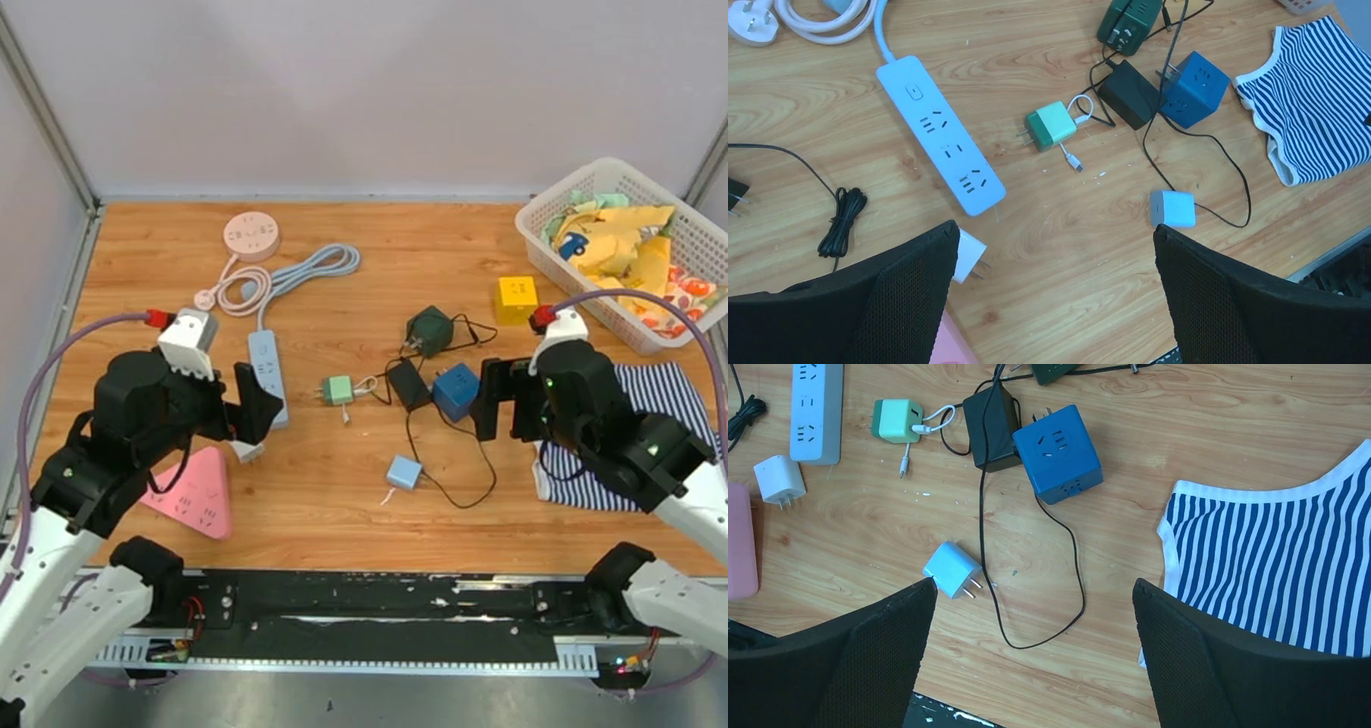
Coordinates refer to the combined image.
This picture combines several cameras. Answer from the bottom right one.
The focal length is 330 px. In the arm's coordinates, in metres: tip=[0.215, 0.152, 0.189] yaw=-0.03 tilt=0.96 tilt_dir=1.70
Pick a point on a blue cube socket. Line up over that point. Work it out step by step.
Blue cube socket: pixel (1058, 453)
Spot straight below the gripper: (1078, 578)
Error right in the image ≈ -0.008 m
Error up in the image ≈ 0.103 m
Image right, in the arm's axes = (cos(yaw), sin(yaw)) = (cos(-0.03), sin(-0.03)) = (1.000, -0.030)
Image up, in the arm's axes = (-sin(yaw), cos(yaw)) = (0.030, 1.000)
Move = error right × image right + error up × image up = -0.008 × (1.000, -0.030) + 0.103 × (0.030, 1.000) = (-0.005, 0.103) m
New position = tip + move = (0.215, 0.152) + (-0.005, 0.103) = (0.210, 0.255) m
Distance to move = √((-0.005)² + 0.103²) = 0.103 m
Lined up to begin with (within 0.02 m)? 0.103 ≥ 0.02, so no
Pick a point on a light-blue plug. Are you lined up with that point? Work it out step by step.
Light-blue plug: pixel (951, 570)
Spot straight below the gripper: (1078, 578)
Error right in the image ≈ -0.119 m
Error up in the image ≈ 0.006 m
Image right, in the arm's axes = (cos(yaw), sin(yaw)) = (cos(-0.03), sin(-0.03)) = (1.000, -0.030)
Image up, in the arm's axes = (-sin(yaw), cos(yaw)) = (0.030, 1.000)
Move = error right × image right + error up × image up = -0.119 × (1.000, -0.030) + 0.006 × (0.030, 1.000) = (-0.119, 0.010) m
New position = tip + move = (0.215, 0.152) + (-0.119, 0.010) = (0.096, 0.162) m
Distance to move = √((-0.119)² + 0.010²) = 0.119 m
Lined up (within 0.02 m)? 0.119 ≥ 0.02, so no
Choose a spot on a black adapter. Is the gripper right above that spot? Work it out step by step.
Black adapter: pixel (991, 427)
Spot straight below the gripper: (1078, 578)
Error right in the image ≈ -0.078 m
Error up in the image ≈ 0.143 m
Image right, in the arm's axes = (cos(yaw), sin(yaw)) = (cos(-0.03), sin(-0.03)) = (1.000, -0.030)
Image up, in the arm's axes = (-sin(yaw), cos(yaw)) = (0.030, 1.000)
Move = error right × image right + error up × image up = -0.078 × (1.000, -0.030) + 0.143 × (0.030, 1.000) = (-0.074, 0.145) m
New position = tip + move = (0.215, 0.152) + (-0.074, 0.145) = (0.141, 0.297) m
Distance to move = √((-0.074)² + 0.145²) = 0.163 m
Lined up (within 0.02 m)? 0.163 ≥ 0.02, so no
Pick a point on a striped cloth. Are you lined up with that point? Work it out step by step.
Striped cloth: pixel (1289, 561)
Spot straight below the gripper: (1078, 578)
Error right in the image ≈ 0.182 m
Error up in the image ≈ 0.015 m
Image right, in the arm's axes = (cos(yaw), sin(yaw)) = (cos(-0.03), sin(-0.03)) = (1.000, -0.030)
Image up, in the arm's axes = (-sin(yaw), cos(yaw)) = (0.030, 1.000)
Move = error right × image right + error up × image up = 0.182 × (1.000, -0.030) + 0.015 × (0.030, 1.000) = (0.182, 0.010) m
New position = tip + move = (0.215, 0.152) + (0.182, 0.010) = (0.397, 0.162) m
Distance to move = √(0.182² + 0.010²) = 0.182 m
Lined up (within 0.02 m)? 0.182 ≥ 0.02, so no
